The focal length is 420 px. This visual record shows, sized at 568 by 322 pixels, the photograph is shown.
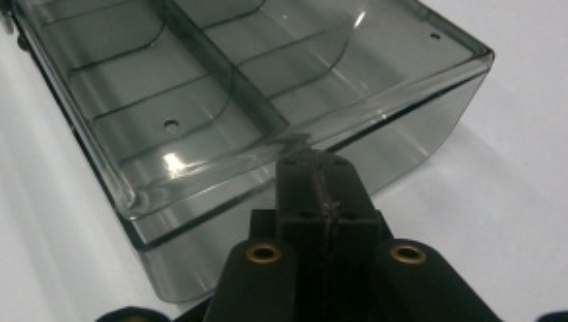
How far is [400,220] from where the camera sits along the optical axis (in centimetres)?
15.3

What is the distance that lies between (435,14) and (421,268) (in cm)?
10.7

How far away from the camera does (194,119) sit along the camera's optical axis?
0.561ft

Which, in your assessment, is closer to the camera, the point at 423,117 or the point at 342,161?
the point at 342,161

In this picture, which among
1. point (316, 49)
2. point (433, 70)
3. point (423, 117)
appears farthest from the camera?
point (316, 49)

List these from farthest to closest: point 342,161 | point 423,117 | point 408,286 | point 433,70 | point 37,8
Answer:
point 37,8 > point 433,70 > point 423,117 > point 342,161 > point 408,286

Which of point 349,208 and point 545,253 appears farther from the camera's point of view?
point 545,253

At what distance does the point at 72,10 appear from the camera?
0.211 metres

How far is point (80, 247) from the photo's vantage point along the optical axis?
135 millimetres

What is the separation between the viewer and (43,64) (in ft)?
0.399

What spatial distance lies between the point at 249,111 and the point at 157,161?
0.039 metres

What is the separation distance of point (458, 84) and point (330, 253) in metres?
0.083

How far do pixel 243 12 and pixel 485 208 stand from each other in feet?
0.486

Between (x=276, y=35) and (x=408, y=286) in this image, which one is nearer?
(x=408, y=286)

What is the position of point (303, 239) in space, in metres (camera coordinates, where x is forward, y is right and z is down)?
(0.075, 0.003, 0.014)

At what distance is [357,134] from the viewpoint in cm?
11.6

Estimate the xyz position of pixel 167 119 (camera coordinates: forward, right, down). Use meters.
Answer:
(0.170, -0.047, -0.017)

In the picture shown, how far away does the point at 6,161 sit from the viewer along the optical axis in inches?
6.03

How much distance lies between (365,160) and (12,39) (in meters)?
0.178

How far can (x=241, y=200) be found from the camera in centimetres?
8.8

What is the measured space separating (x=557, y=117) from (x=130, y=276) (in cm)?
19.4

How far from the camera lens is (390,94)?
12.3cm

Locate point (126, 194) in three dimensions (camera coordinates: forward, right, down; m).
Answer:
(0.096, -0.036, 0.008)
